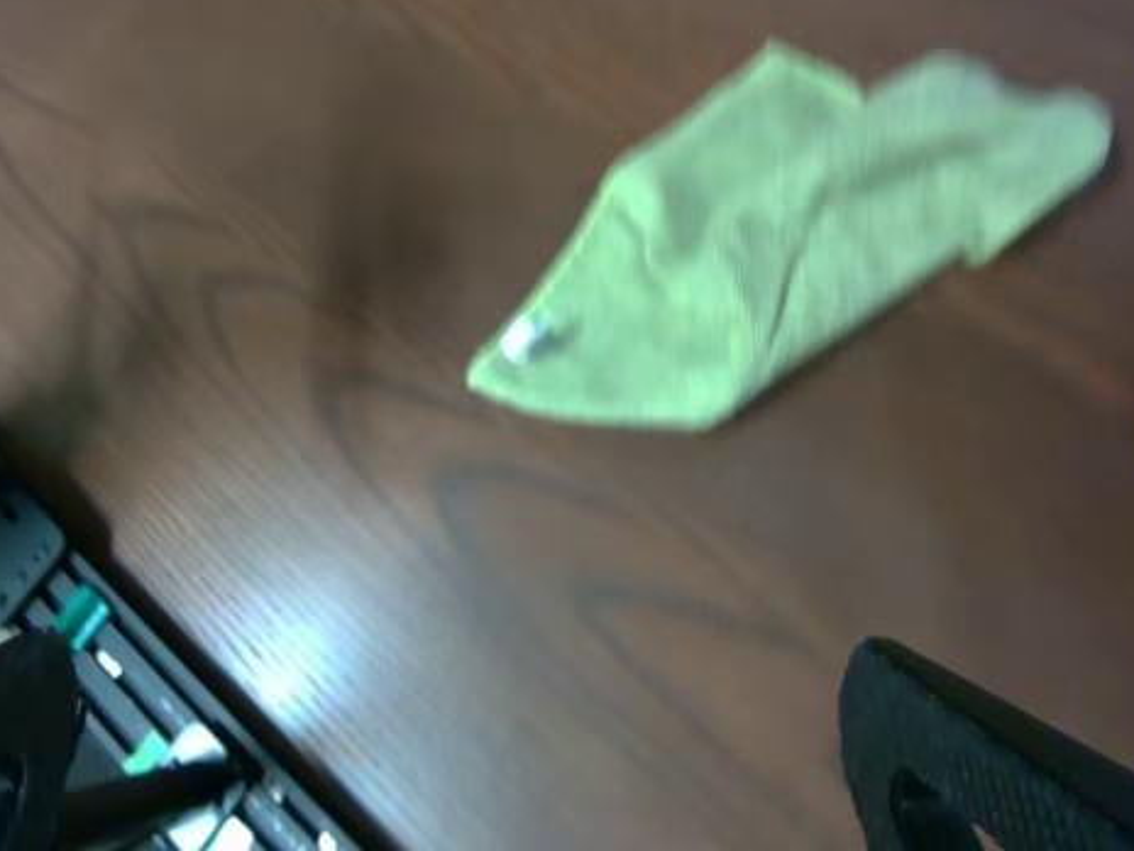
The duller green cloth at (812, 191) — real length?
31.6 centimeters or so.
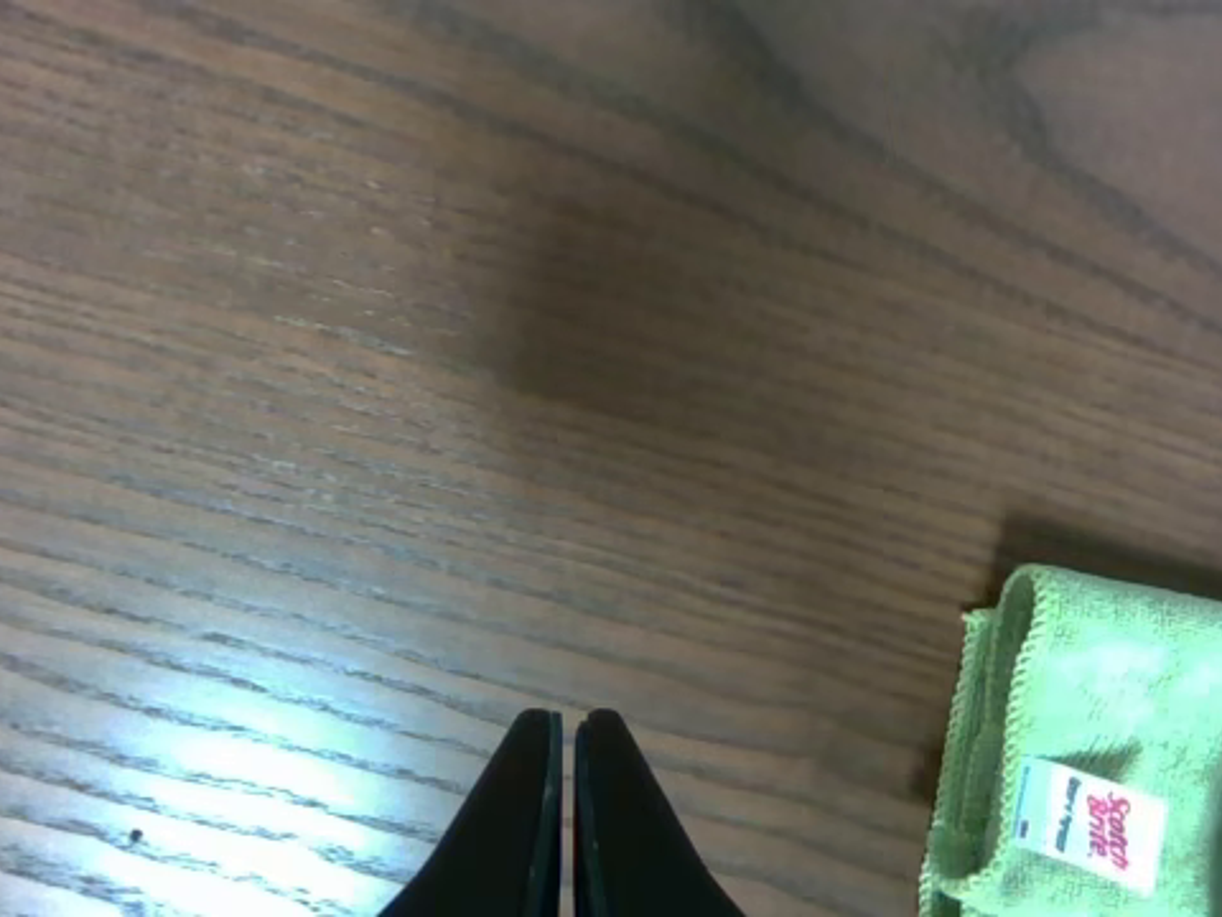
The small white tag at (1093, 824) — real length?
3.5 centimeters or so.
